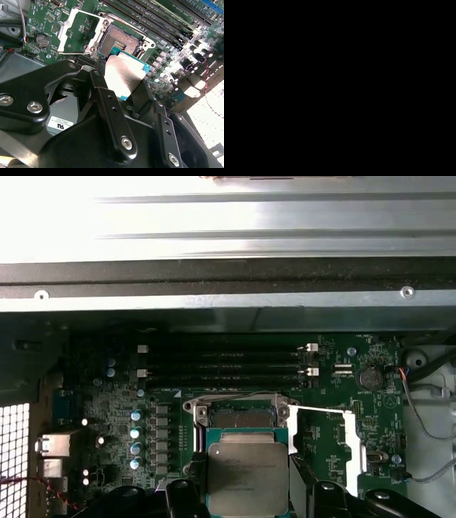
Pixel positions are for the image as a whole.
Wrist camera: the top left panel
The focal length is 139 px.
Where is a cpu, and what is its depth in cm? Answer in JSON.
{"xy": [123, 73], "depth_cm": 14.4}
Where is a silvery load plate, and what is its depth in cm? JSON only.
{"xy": [73, 30], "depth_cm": 21.7}
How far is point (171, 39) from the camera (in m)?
0.218
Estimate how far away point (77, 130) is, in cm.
6.5
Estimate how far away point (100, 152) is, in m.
0.060
